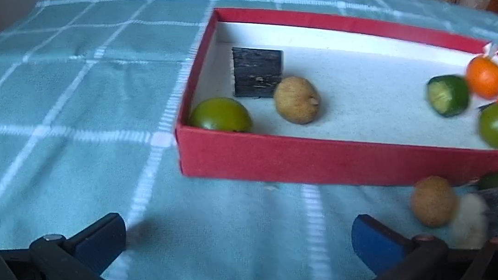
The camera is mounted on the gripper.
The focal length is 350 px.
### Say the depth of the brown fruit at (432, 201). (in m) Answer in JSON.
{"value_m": 0.151}

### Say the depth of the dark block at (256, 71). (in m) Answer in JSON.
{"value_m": 0.224}

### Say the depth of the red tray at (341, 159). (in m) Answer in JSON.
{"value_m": 0.167}

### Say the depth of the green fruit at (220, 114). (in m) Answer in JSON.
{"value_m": 0.176}

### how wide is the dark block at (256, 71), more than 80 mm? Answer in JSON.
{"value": false}

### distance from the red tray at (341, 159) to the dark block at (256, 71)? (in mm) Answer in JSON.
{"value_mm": 88}

